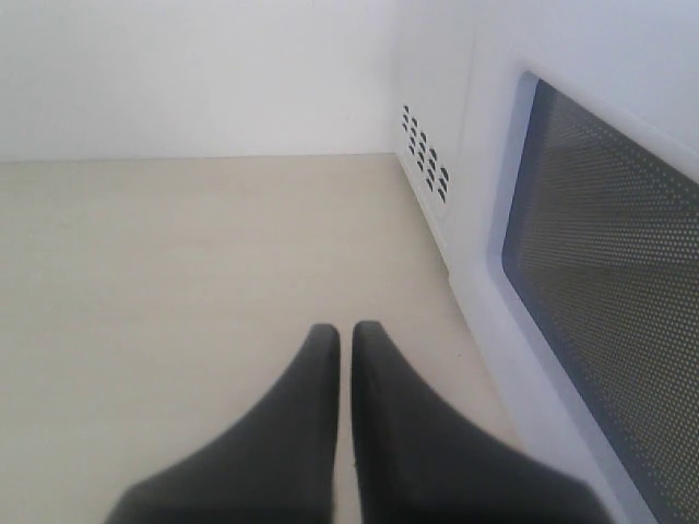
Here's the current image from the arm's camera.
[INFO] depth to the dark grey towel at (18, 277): Dark grey towel not found
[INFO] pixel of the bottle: Not found
